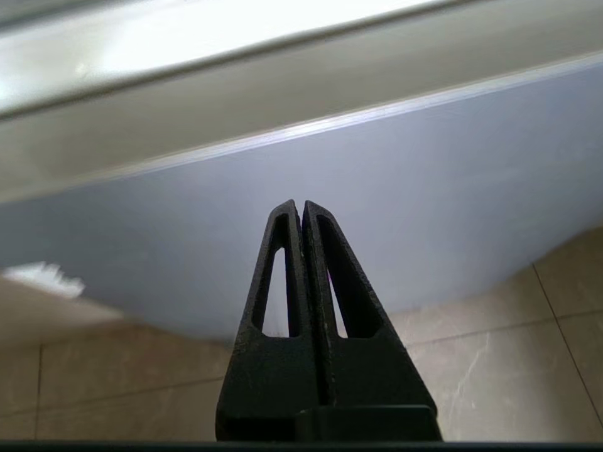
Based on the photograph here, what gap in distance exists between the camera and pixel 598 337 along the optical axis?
3.022ft

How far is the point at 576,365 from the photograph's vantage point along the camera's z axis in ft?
2.961

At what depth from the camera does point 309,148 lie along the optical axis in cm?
24.7

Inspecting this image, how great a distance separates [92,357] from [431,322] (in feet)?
2.711

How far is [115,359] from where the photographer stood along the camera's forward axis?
37.72 inches

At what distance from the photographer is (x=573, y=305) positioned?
0.952 meters

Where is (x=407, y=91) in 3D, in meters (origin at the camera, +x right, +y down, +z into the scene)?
(0.057, -0.074, 0.227)

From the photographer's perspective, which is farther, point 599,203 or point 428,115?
point 599,203

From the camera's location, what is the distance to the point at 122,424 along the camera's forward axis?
0.901 m

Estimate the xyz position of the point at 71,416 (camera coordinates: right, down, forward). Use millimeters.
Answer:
(-549, 456, 914)

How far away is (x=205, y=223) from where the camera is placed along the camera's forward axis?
30.9cm

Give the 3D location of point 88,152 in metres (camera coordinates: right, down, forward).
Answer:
(-0.125, -0.043, 0.227)

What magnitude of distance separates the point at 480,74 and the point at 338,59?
78mm

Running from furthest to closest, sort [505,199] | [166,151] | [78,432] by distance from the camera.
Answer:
1. [78,432]
2. [505,199]
3. [166,151]

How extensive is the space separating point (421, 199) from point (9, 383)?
111.4 centimetres

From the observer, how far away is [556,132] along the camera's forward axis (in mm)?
297

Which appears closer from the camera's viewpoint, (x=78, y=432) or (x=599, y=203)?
(x=599, y=203)

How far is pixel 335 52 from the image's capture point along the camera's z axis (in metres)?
0.238

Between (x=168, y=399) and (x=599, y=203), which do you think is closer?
(x=599, y=203)

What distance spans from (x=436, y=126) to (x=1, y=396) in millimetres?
1186

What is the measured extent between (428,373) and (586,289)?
41.2 centimetres

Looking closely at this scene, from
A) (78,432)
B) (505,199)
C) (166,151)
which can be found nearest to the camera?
(166,151)

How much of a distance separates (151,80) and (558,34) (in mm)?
233
